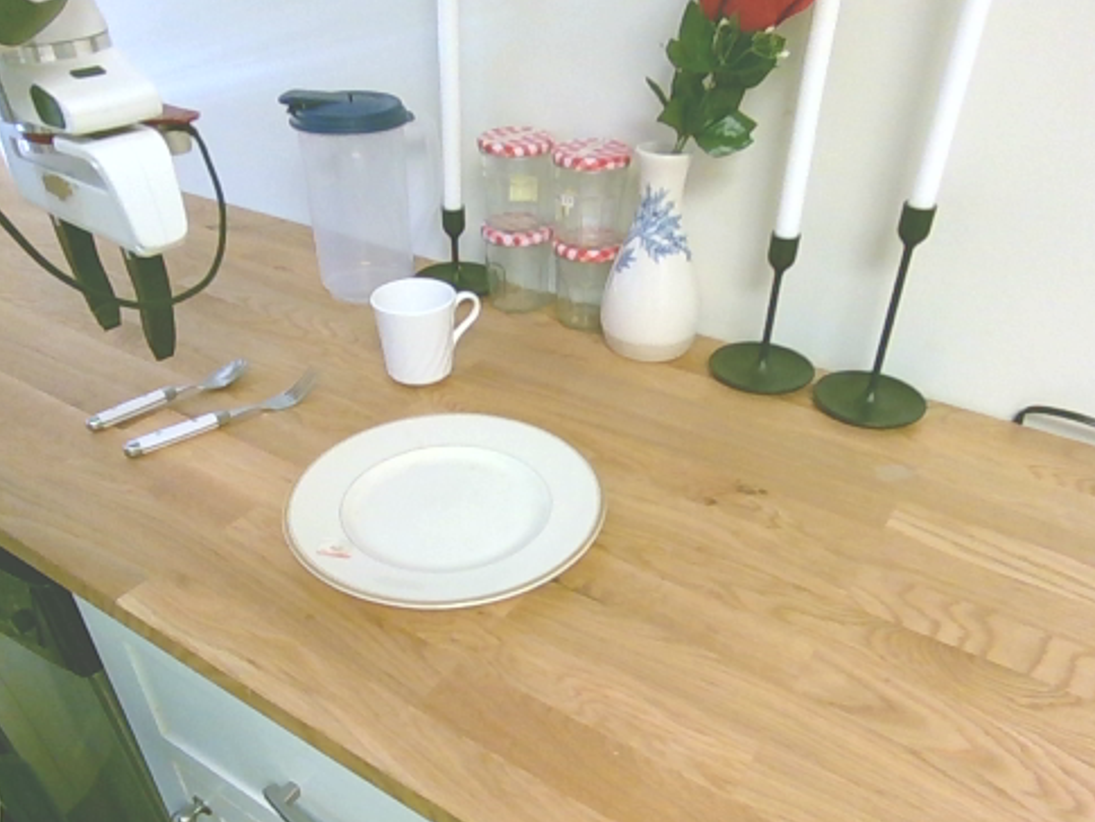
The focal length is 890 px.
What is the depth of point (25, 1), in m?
0.482
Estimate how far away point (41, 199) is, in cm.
67.4
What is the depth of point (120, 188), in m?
0.573
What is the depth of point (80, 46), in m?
0.572
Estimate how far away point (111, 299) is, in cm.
73.5
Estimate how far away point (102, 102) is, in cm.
55.6
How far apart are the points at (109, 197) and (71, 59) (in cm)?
8.4
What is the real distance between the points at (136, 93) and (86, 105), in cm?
3.4
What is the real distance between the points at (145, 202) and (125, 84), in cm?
7.1
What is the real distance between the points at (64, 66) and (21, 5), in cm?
8.8
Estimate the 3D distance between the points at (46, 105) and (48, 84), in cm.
1.3
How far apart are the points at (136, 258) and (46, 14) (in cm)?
16.5
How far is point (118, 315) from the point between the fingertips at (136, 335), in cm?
4.1
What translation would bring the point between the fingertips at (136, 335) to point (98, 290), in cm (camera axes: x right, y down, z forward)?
-3.3, -3.8, 0.3
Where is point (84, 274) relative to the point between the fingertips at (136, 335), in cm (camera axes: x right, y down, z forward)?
-3.7, -4.7, -1.0
